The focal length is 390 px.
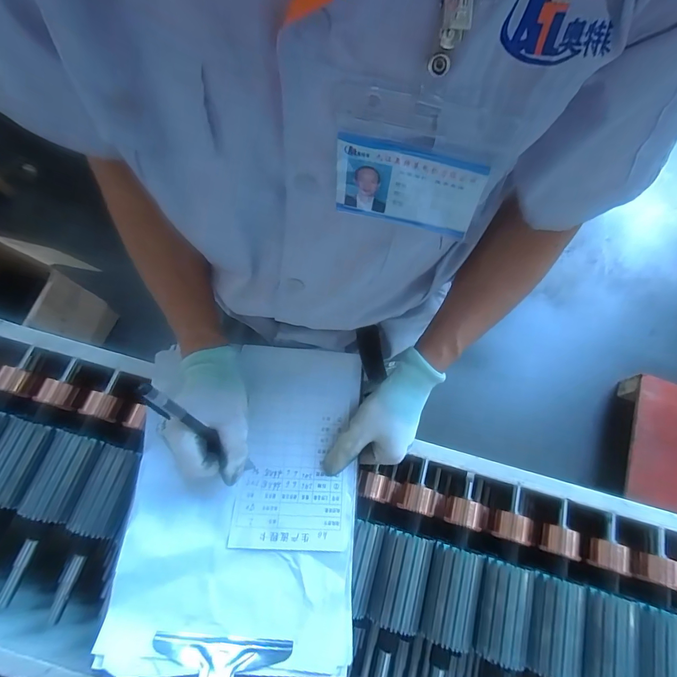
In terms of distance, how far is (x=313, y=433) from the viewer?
0.421m

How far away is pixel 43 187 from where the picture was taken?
146.0 centimetres

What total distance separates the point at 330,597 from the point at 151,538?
176 mm

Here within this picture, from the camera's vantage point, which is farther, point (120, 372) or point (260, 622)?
point (120, 372)

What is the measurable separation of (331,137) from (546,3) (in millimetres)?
115

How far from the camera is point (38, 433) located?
0.431 metres

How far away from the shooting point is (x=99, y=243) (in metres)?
1.268

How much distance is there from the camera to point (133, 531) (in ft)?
1.227

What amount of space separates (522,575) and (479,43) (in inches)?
17.32

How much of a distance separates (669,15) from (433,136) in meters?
0.118

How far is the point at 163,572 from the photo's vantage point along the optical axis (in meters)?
0.366

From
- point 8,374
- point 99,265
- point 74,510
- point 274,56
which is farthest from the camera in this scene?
point 99,265

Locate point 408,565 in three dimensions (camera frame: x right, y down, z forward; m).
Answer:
(0.070, 0.226, 0.385)

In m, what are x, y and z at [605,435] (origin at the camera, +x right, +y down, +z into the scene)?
(0.859, 0.311, 1.207)

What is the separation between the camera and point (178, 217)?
0.953 feet

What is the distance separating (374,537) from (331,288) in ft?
0.857

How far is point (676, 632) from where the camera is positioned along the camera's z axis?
37.0 cm

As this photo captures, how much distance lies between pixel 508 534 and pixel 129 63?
503 mm

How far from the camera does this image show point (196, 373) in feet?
1.280

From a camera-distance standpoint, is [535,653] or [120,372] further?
[120,372]

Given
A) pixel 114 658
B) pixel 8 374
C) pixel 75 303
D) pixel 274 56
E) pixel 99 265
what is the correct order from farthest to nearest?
pixel 99 265 > pixel 75 303 > pixel 8 374 > pixel 114 658 > pixel 274 56

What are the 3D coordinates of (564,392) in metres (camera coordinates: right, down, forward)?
(0.815, 0.196, 1.362)

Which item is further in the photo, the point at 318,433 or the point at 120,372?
the point at 120,372
